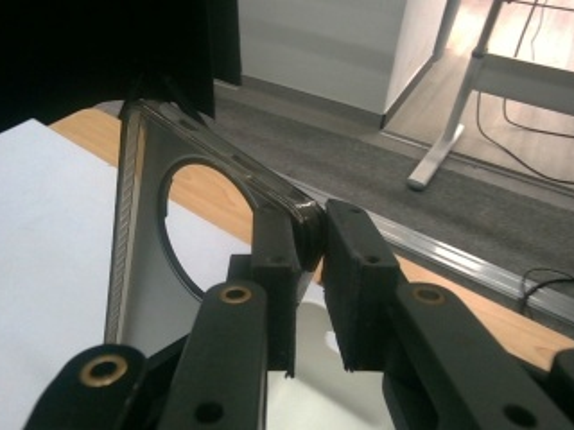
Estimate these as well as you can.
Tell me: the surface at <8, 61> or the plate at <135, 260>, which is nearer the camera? plate at <135, 260>
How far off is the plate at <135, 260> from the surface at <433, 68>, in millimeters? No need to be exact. 2436
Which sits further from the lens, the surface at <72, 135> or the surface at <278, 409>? surface at <72, 135>
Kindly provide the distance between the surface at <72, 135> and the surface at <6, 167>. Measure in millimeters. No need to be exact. 123
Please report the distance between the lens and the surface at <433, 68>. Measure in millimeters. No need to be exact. 2253
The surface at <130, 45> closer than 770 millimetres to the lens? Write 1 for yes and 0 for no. 0
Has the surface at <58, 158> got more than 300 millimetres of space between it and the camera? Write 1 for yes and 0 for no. 1
